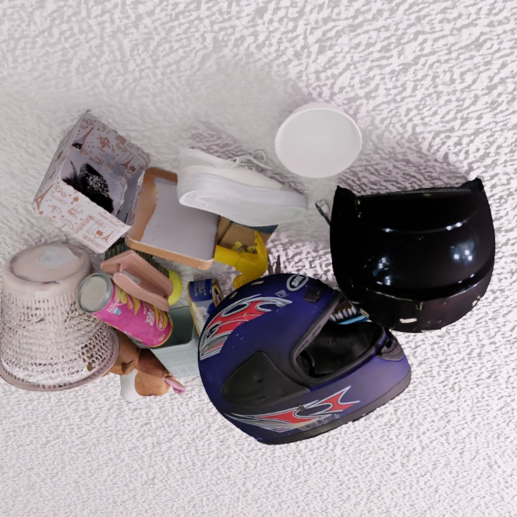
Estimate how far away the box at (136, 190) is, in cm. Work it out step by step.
Edge pixels: (54, 152), (212, 265)
True span across the line of sight ~ 28.7 cm
Span in the image = sqrt((212 - 54)**2 + (265 - 152)**2) = 194 px
Focal length ~ 720 px
Depth = focal length * true span / span in the image = 720 * 28.7 / 194 = 106.5 cm
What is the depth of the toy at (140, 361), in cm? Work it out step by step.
Edge pixels: (116, 331), (176, 393)
True span across the line of sight ~ 16.9 cm
Span in the image = sqrt((176 - 116)**2 + (393 - 331)**2) = 86 px
Depth = focal length * true span / span in the image = 720 * 16.9 / 86 = 141.5 cm
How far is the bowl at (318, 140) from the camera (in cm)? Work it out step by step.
Edge pixels: (274, 140), (362, 140)
True span across the line of sight ~ 12.4 cm
Span in the image = 362 - 274 = 88 px
Depth = focal length * true span / span in the image = 720 * 12.4 / 88 = 101.5 cm
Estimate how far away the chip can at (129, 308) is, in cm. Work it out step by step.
Edge pixels: (80, 284), (169, 337)
True span across the line of sight ~ 17.7 cm
Span in the image = sqrt((169 - 80)**2 + (337 - 284)**2) = 104 px
Depth = focal length * true span / span in the image = 720 * 17.7 / 104 = 122.5 cm
